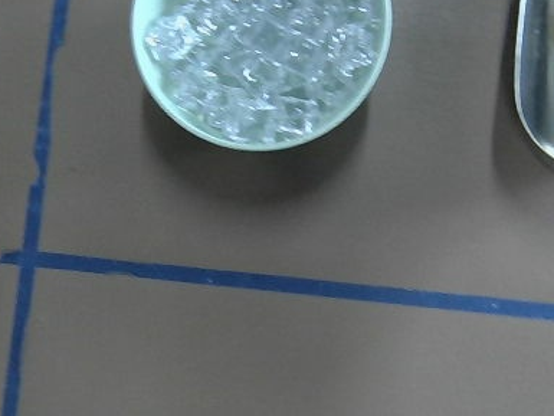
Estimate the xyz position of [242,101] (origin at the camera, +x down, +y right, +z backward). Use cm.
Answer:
(-5.8, -1.9, -36.7)

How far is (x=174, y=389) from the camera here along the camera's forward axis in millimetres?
398

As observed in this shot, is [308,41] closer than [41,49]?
Yes

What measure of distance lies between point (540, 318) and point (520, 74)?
141 mm

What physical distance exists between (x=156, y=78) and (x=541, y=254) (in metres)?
0.242

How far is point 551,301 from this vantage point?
383 millimetres

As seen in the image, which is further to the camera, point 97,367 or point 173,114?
point 97,367

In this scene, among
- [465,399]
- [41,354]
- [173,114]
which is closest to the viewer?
[173,114]

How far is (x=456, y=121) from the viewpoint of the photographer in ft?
1.298

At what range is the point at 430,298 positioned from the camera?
389 millimetres

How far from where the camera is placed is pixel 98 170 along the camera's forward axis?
41.3 cm

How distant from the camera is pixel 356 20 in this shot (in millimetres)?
368

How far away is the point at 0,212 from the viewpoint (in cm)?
41.6

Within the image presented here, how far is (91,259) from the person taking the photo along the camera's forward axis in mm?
409

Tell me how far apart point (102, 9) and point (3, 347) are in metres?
0.216

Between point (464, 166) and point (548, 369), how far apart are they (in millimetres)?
129

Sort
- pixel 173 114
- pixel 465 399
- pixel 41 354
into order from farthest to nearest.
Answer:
pixel 41 354
pixel 465 399
pixel 173 114

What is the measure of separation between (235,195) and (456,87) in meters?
0.147

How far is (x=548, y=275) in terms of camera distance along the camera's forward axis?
384 millimetres

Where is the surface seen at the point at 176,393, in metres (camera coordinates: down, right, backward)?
(0.112, -0.061, -0.398)

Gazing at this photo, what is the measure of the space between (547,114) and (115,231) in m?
0.259

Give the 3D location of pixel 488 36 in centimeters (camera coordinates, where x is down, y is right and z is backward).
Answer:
(-10.2, 12.6, -39.8)

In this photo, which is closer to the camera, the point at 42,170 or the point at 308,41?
the point at 308,41
